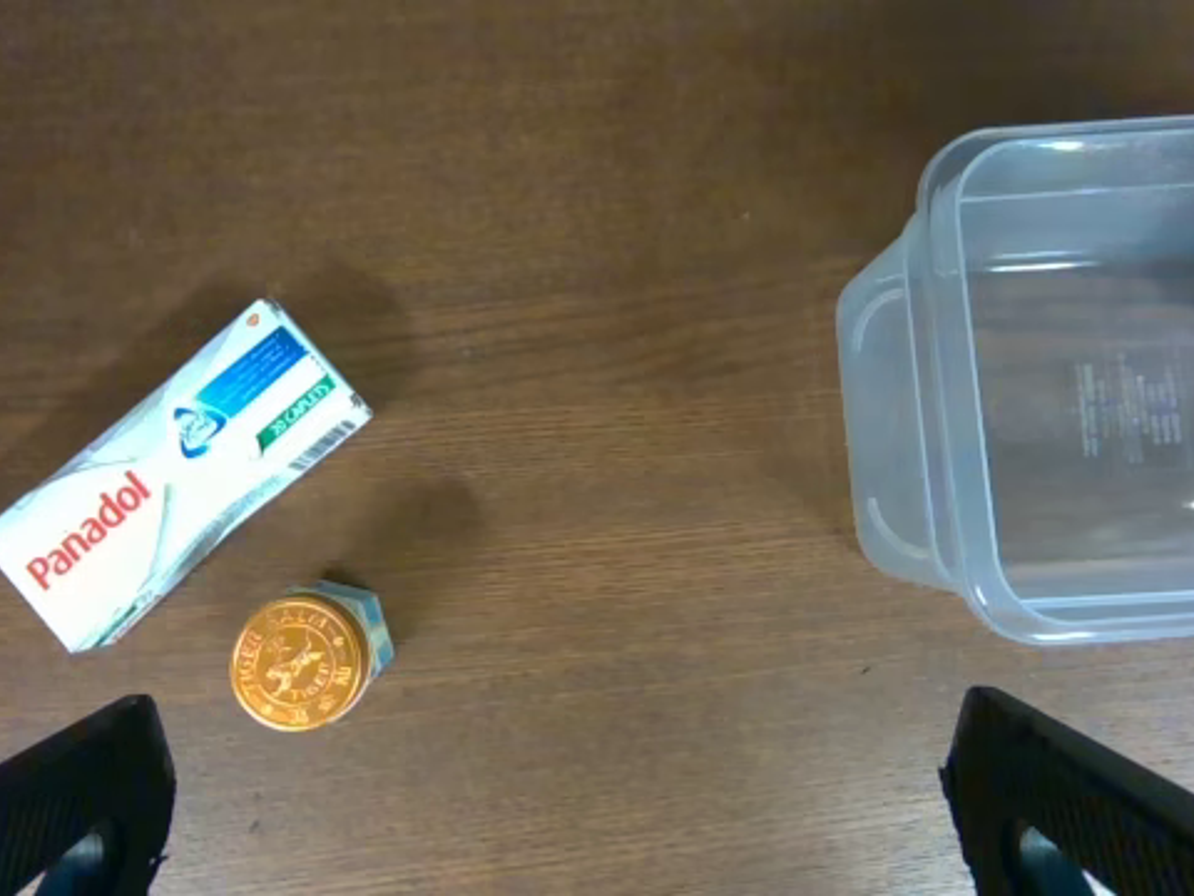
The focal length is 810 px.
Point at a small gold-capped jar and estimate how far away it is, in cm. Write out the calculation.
Pixel: (302, 660)
Edges: (286, 593), (335, 721)
Span in the image = √((335 − 286)² + (721 − 593)²) = 137 px
Actual span ≈ 4.0 cm
Depth = focal length × actual span ÷ span in the image = 810 × 4.0 ÷ 137 = 23.6 cm
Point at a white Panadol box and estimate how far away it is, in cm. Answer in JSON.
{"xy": [167, 474], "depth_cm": 25.4}
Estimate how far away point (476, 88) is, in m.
0.308
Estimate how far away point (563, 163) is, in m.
0.306
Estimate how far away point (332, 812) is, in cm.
28.0
